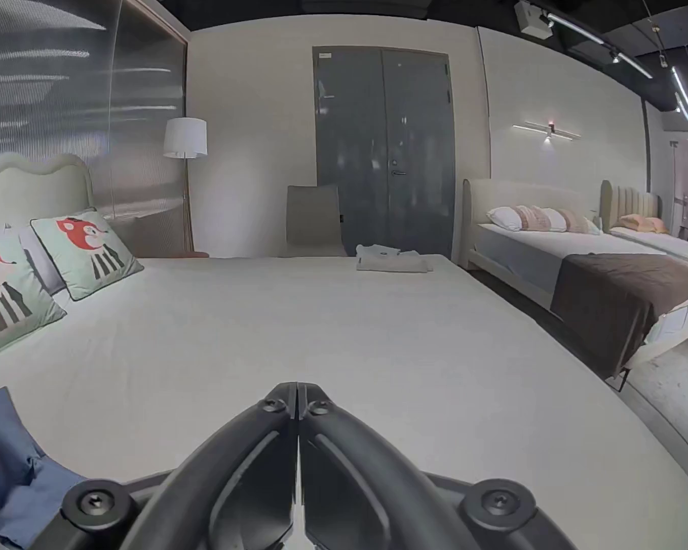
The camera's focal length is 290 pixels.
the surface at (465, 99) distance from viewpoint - 2577 mm.
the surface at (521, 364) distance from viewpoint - 520 mm.
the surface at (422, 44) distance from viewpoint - 2371 mm.
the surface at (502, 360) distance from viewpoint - 544 mm.
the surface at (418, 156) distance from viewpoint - 2745 mm.
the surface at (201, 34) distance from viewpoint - 2133 mm.
